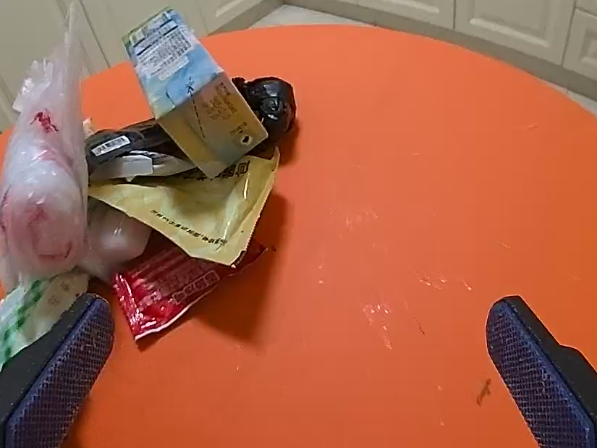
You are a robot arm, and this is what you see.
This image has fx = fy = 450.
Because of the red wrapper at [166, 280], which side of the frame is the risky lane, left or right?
left
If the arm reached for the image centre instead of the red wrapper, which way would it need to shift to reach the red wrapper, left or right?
left
